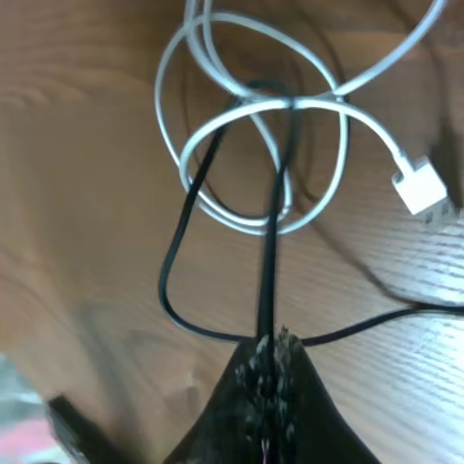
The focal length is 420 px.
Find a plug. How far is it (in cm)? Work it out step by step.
Pixel: (422, 187)
Edge pixels: (412, 173), (442, 226)
Apparent size = sqrt((442 - 412)**2 + (226 - 173)**2) = 61 px
Physical size ~ 2.3 cm
Depth = focal length * physical size / apparent size = 420 * 2.3 / 61 = 15.8 cm
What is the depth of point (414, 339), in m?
0.173
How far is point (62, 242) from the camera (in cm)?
42.1
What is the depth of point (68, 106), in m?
0.338
